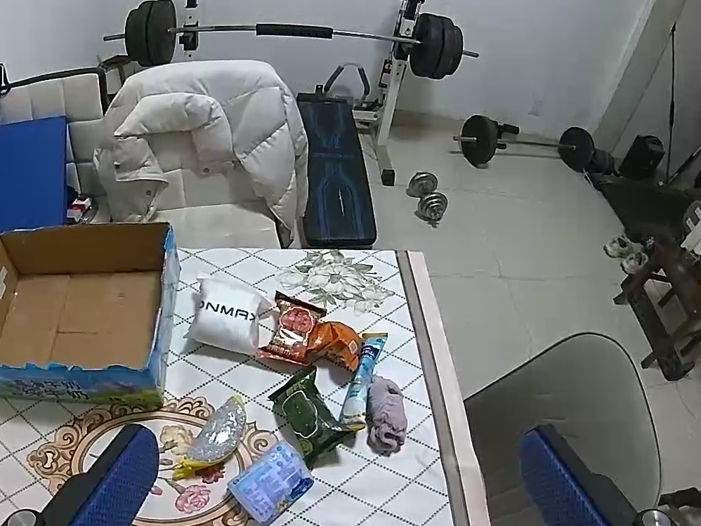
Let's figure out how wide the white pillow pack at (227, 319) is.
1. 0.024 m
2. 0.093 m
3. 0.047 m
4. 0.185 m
2
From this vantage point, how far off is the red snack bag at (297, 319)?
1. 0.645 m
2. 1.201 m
1
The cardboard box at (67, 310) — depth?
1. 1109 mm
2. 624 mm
2
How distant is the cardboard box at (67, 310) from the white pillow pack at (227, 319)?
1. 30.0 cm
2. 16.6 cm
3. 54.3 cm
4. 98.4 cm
1
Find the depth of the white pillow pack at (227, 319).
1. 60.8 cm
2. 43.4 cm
1
